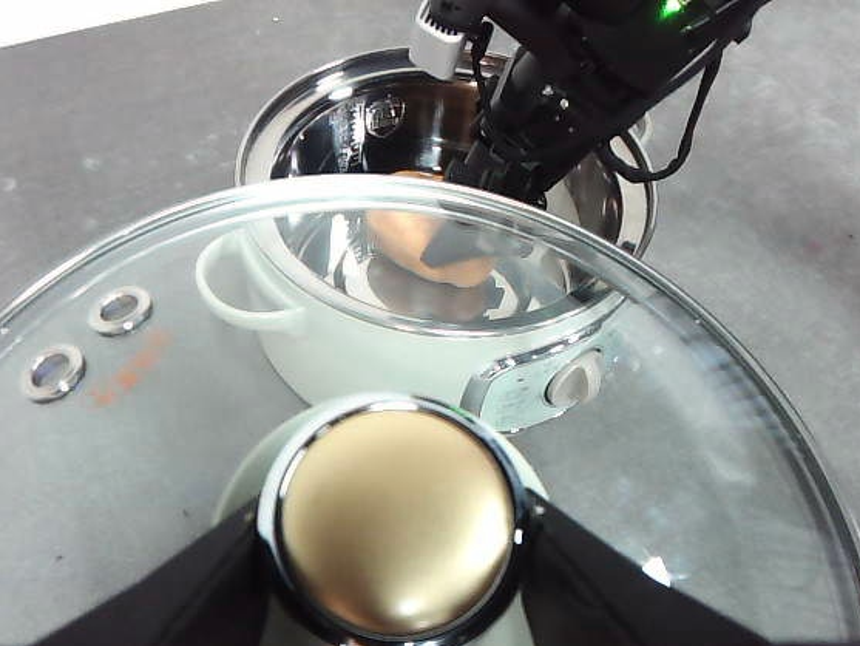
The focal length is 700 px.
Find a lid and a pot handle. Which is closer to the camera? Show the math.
Lid: at (76, 447), depth ~ 44.6 cm
Pot handle: at (281, 320), depth ~ 36.7 cm
Compare the depths: 36.7 < 44.6
Answer: pot handle
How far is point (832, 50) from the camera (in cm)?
72.6
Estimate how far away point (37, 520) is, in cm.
41.9
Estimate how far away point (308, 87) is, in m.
0.436
